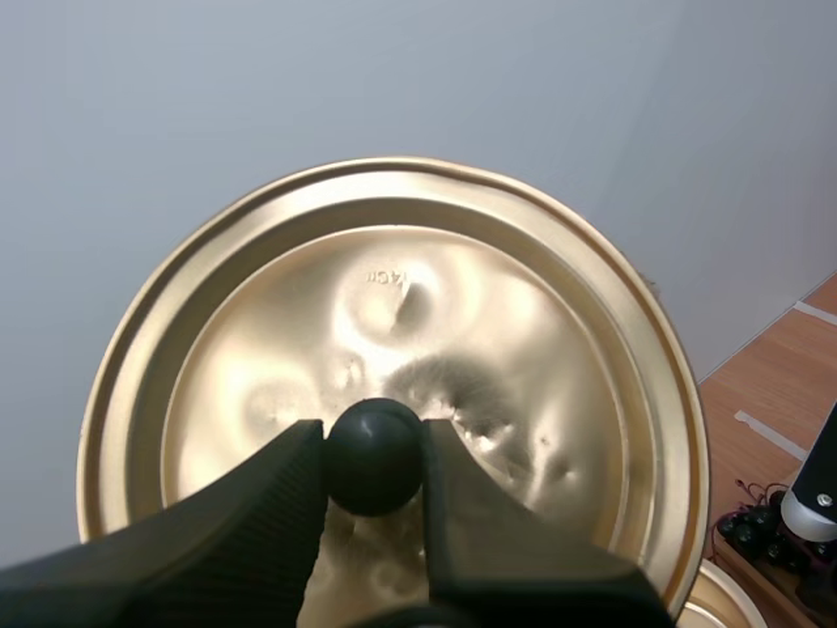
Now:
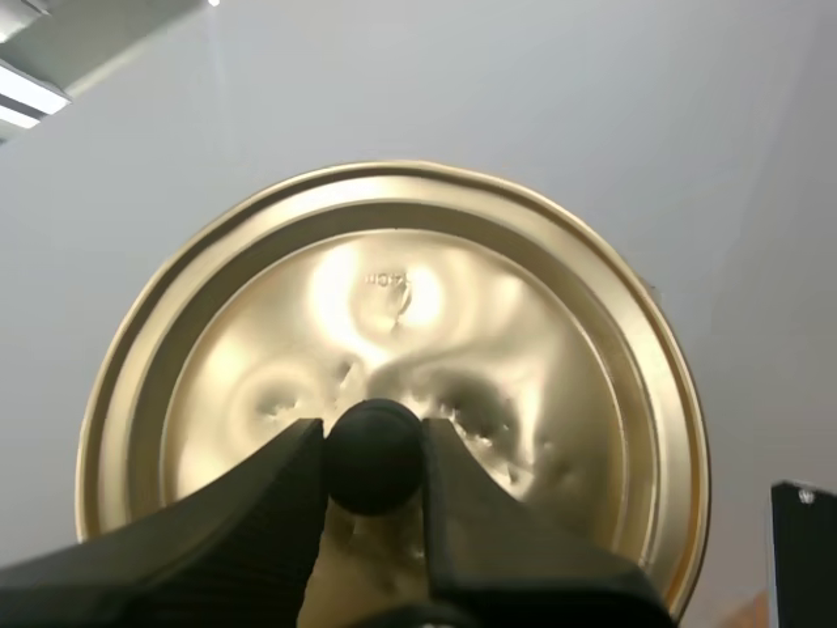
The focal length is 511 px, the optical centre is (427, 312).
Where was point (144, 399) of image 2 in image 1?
moved
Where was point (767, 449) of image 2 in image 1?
hidden
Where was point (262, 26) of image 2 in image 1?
out of view
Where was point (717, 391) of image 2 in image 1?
hidden
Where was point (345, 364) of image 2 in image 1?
moved
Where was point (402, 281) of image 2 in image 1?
moved
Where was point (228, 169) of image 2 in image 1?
out of view
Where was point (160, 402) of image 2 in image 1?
moved
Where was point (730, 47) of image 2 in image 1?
out of view
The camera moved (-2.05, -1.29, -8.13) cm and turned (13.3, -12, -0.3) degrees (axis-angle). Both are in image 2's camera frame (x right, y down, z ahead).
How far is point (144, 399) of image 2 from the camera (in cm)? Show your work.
Match in image 1: it moved, so can't triangulate
Estimated depth ≈ 15.3 cm
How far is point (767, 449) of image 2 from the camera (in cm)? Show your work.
Match in image 1: hidden, so can't triangulate
Estimated depth ≈ 53.7 cm
